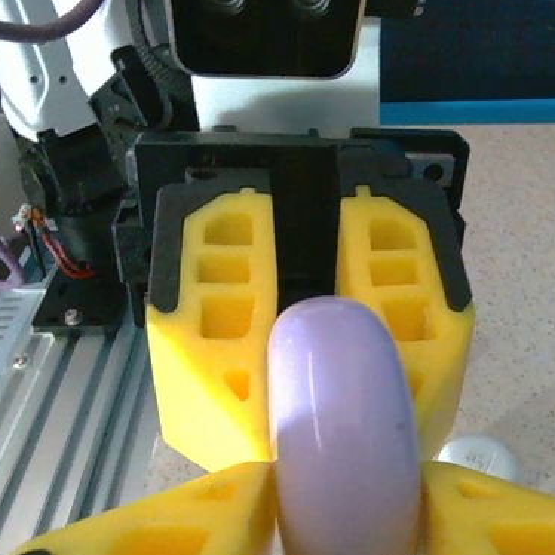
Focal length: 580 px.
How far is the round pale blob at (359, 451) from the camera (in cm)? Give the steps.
True span ≈ 2.0 cm
Edges: (277, 459), (417, 446)
Span in the image = √((417 - 277)² + (459 - 446)²) = 141 px
Depth = focal length × true span / span in the image = 580 × 2.0 / 141 = 8.2 cm
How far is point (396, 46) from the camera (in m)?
0.74
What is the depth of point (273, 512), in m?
0.09
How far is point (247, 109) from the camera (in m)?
0.16
